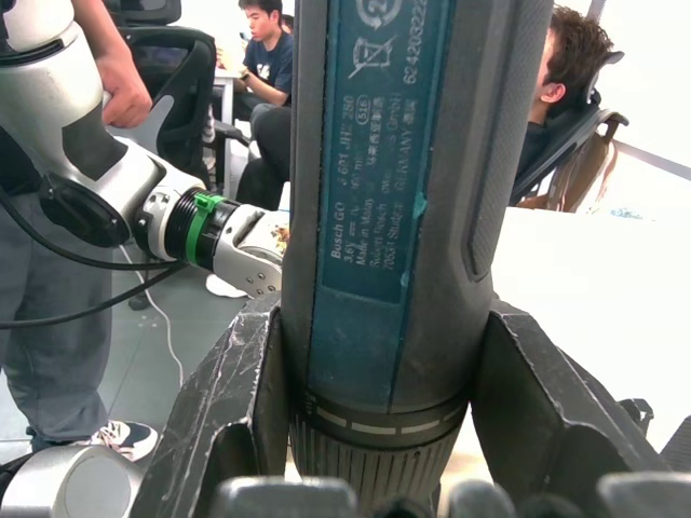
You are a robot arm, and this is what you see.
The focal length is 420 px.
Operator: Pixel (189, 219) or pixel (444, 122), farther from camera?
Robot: pixel (189, 219)
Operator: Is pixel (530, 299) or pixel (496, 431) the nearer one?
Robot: pixel (496, 431)
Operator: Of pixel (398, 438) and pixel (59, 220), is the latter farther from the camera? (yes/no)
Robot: yes
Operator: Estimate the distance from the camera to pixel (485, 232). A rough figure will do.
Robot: approx. 62 mm
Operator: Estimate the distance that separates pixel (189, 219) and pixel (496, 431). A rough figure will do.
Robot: approx. 262 mm
